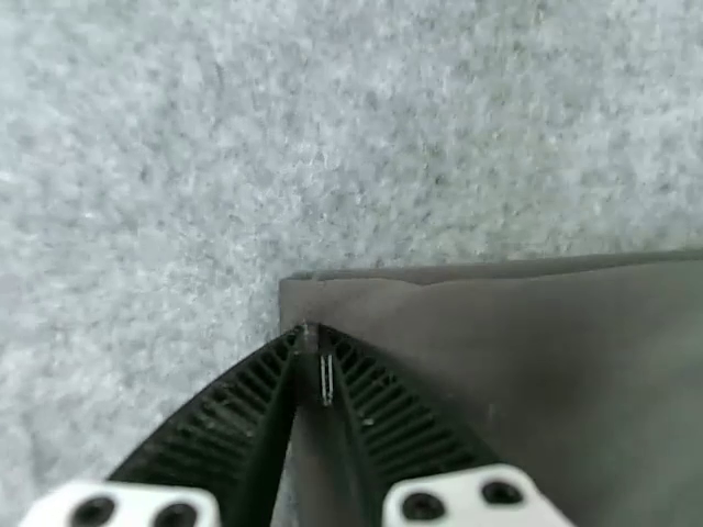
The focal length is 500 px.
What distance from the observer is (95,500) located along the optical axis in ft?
0.237

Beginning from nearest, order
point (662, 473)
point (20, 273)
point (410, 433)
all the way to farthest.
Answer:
1. point (410, 433)
2. point (20, 273)
3. point (662, 473)

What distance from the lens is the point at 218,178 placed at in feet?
0.374

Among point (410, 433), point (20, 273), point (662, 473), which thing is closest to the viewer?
point (410, 433)

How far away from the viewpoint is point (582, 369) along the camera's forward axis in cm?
13.1

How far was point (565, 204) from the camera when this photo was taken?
125mm

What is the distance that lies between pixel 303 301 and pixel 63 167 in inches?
2.40

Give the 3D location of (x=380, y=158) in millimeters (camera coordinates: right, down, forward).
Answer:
(10, -23, 118)

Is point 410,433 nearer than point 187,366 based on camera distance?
Yes

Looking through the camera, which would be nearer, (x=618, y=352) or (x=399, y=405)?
(x=399, y=405)

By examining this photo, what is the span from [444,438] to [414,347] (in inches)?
1.46

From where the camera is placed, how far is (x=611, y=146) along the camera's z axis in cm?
12.5

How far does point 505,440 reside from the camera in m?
0.131

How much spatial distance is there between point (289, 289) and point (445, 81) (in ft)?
0.201

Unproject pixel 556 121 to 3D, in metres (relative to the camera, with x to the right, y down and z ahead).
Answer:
(0.053, -0.033, 0.122)

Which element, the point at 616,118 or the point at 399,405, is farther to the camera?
the point at 616,118

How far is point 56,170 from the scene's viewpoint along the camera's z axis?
0.361 ft

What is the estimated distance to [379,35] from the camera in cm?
11.5

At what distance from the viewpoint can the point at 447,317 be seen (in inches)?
4.91

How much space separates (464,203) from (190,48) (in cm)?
7.2

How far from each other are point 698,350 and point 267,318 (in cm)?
11.4

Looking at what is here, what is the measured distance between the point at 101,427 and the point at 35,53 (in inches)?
3.33

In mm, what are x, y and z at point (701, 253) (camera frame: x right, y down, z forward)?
(95, -1, 131)
